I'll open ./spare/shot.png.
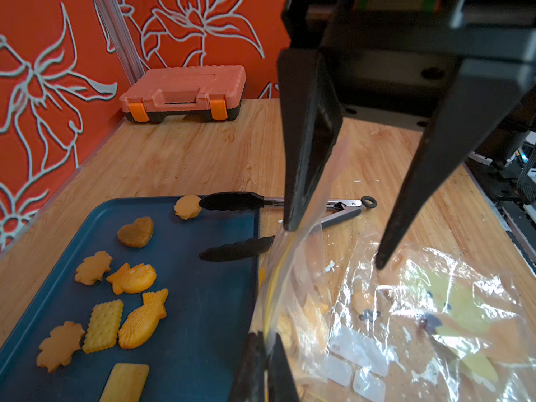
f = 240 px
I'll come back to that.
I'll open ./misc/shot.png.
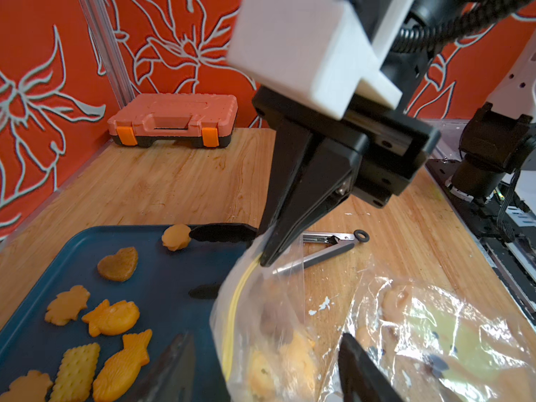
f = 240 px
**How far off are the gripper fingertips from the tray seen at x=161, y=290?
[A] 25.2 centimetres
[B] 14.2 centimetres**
A

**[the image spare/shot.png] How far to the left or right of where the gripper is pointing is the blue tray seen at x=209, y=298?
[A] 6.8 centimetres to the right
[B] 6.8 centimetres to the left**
B

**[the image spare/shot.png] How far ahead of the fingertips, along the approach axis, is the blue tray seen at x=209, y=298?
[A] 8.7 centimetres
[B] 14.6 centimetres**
B

